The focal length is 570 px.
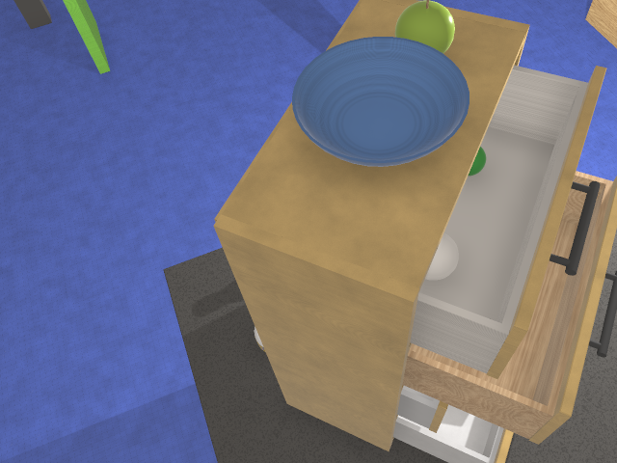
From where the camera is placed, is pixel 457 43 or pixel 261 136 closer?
pixel 457 43

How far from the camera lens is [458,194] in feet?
1.782

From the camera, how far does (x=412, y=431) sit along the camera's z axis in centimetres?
91.6

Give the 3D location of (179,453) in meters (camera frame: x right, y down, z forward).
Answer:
(-0.399, 0.689, 1.753)

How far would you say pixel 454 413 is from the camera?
3.318 ft

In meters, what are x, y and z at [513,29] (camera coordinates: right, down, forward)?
(0.239, -0.236, 0.661)

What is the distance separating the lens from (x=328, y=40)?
2.733 meters

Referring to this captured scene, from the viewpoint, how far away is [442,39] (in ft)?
1.980

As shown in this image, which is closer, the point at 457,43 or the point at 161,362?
the point at 457,43

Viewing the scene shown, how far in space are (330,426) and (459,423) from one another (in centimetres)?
23.0

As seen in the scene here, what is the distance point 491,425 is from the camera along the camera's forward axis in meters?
0.995

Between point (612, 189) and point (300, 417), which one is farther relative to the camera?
point (300, 417)

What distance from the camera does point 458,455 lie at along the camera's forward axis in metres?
0.908

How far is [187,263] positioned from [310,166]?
73.5 centimetres

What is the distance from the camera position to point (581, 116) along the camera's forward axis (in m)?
0.603

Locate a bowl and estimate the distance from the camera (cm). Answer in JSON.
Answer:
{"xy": [380, 100], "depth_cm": 61.2}

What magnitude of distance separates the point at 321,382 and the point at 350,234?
0.373 m

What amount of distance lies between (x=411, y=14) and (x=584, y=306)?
384 mm
